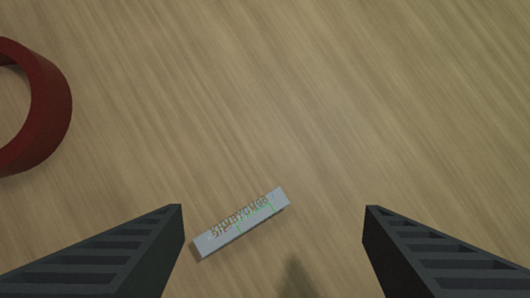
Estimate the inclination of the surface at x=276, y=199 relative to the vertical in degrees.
90
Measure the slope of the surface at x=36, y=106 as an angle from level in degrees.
0
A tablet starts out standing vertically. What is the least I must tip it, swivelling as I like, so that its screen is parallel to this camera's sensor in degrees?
83
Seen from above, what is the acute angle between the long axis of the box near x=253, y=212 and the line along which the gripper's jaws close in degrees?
32
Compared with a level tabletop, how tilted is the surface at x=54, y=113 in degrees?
90
